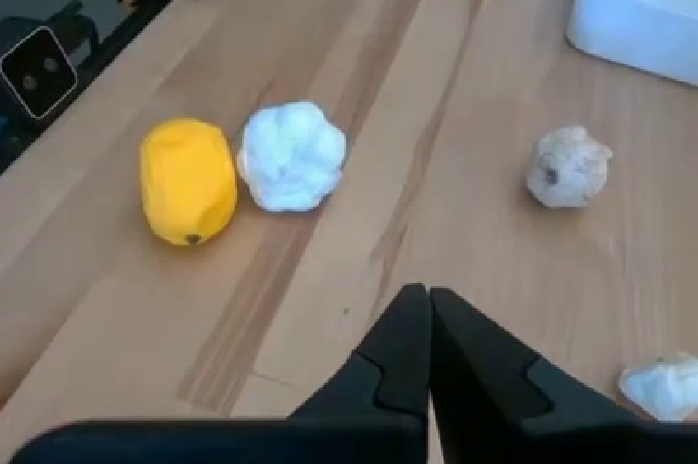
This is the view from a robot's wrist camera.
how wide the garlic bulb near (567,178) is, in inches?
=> Roughly 1.6 in
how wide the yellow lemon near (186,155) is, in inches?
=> Roughly 1.8 in
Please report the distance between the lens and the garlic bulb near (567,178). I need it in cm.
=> Roughly 28.1 cm
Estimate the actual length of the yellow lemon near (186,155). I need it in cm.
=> Roughly 6.3 cm
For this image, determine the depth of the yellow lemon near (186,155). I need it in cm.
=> Roughly 25.9 cm
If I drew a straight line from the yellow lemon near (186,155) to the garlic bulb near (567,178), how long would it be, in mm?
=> Roughly 194 mm
